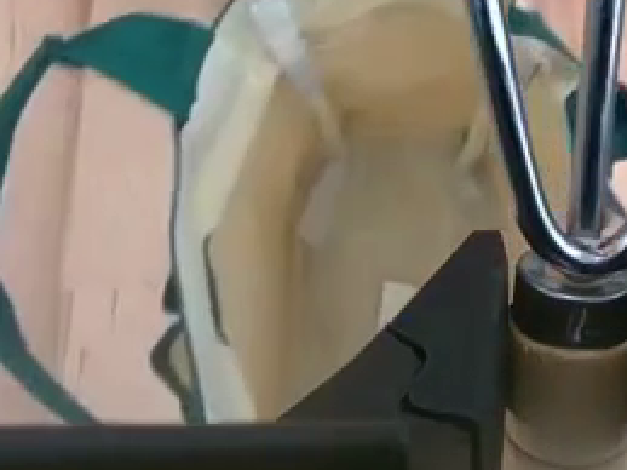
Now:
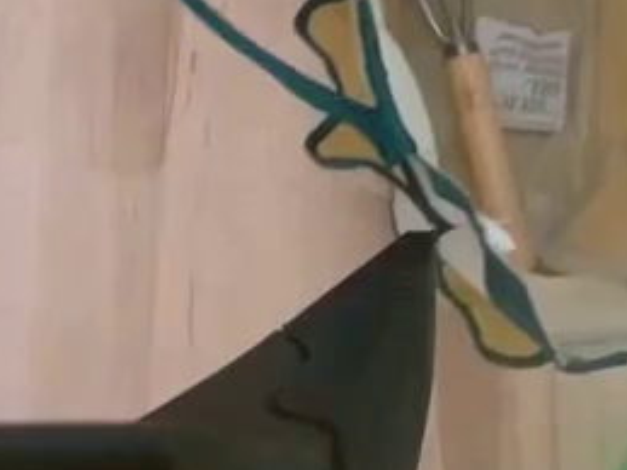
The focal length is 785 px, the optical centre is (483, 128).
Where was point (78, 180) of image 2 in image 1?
out of view
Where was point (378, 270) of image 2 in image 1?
on the gripper
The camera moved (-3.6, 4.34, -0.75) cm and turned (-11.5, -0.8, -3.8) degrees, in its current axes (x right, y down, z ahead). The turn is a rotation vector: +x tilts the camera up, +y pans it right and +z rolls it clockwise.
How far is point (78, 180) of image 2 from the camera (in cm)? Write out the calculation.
Same point in image 1: out of view, so can't triangulate
Depth: about 30.8 cm
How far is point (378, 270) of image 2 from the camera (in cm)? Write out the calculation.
Same point in image 1: it moves with the camera, so can't triangulate
Depth: about 8.8 cm
